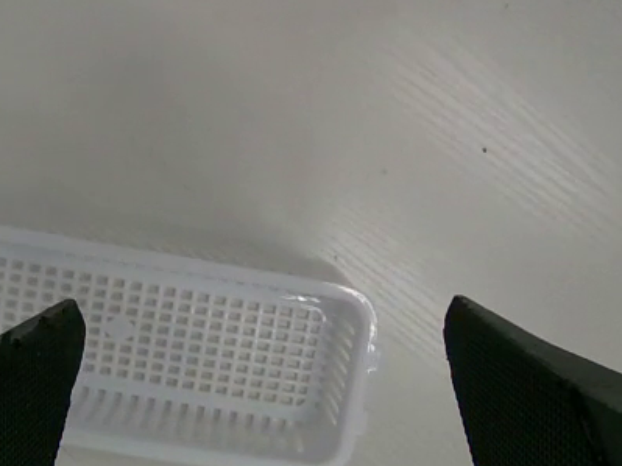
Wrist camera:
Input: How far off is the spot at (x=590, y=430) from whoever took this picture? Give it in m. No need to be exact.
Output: It's about 0.08 m away.
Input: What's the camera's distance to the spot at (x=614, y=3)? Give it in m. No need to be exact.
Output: Somewhere near 0.35 m.
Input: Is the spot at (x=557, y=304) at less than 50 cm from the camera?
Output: yep
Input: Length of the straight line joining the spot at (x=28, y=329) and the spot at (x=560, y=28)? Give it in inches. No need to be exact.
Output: Close to 13 in.
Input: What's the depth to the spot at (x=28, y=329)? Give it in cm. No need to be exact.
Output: Close to 12 cm.
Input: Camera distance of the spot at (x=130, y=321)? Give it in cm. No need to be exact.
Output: Around 34 cm.
